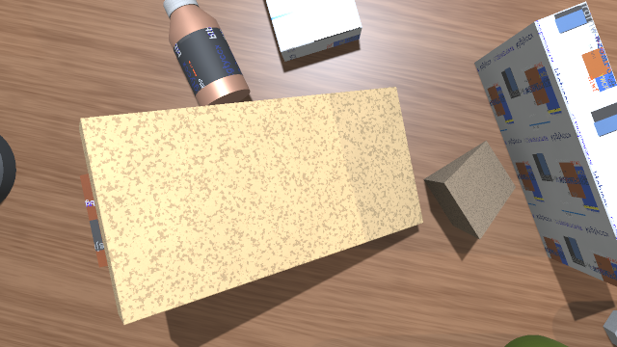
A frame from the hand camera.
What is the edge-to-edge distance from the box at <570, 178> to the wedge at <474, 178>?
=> About 0.005 m
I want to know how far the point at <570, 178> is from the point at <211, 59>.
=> About 0.307 m
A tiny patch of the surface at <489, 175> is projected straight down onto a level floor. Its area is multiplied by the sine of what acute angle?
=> About 44°
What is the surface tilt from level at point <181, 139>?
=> About 34°
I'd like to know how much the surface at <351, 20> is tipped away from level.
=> About 0°
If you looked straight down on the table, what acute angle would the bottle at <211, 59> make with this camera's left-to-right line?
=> About 64°
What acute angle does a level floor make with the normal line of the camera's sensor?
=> About 87°
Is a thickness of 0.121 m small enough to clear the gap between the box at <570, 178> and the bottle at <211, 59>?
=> Yes
